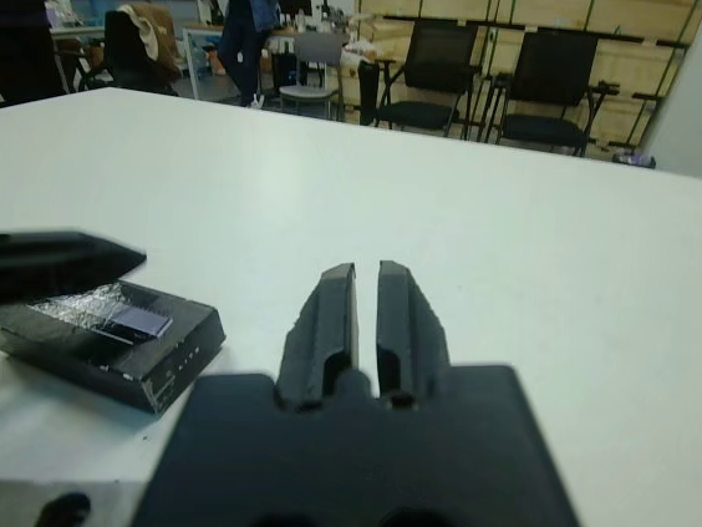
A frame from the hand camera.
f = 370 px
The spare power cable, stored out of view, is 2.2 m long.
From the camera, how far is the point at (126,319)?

about 19.8 centimeters

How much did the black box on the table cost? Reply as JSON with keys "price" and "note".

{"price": null, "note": "can't tell the price from a photo"}

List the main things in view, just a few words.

Gripper jaws, white table, black box, chairs, person's legs

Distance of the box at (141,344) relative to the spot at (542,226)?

about 36.4 centimeters

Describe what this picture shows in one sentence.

A dark two-jawed gripper reaches over a white tabletop with a flat black box on the left, and chairs and a person's legs are visible in the background.

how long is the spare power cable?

2.2 m

